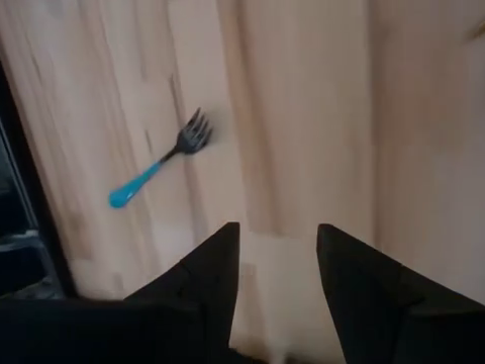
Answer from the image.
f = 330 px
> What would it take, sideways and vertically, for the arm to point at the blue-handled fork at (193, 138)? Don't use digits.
six centimetres left, then zero centimetres up
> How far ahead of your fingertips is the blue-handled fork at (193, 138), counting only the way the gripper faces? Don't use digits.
fifteen centimetres
